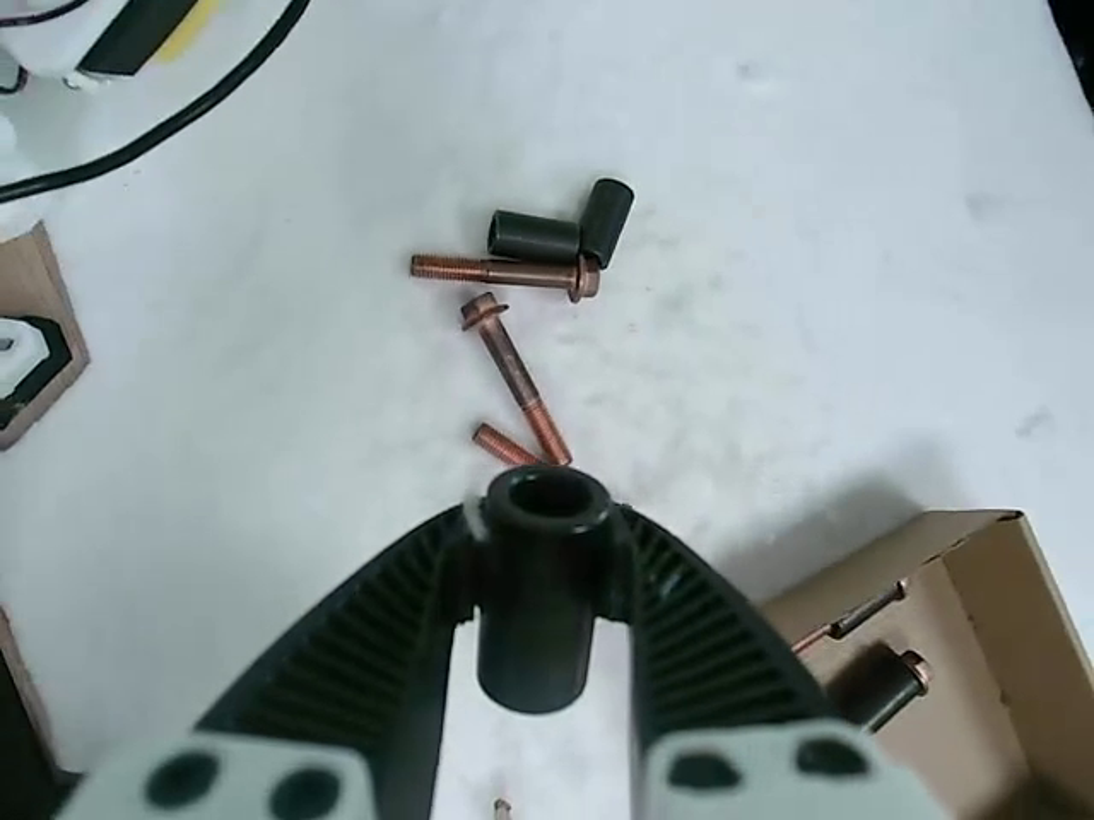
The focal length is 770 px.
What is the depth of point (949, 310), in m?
0.369
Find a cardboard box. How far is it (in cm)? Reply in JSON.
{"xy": [997, 738], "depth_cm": 35.0}
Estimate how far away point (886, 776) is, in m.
0.074
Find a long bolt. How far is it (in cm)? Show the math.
Position in the image: (481, 311)
Edge pixels: (477, 298), (543, 452)
Apparent size = sqrt((543 - 477)^2 + (452 - 298)^2) = 168 px
Real size ≈ 6.5 cm
Depth = focal length * real size / apparent size = 770 * 6.5 / 168 = 29.8 cm
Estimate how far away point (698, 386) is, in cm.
32.7
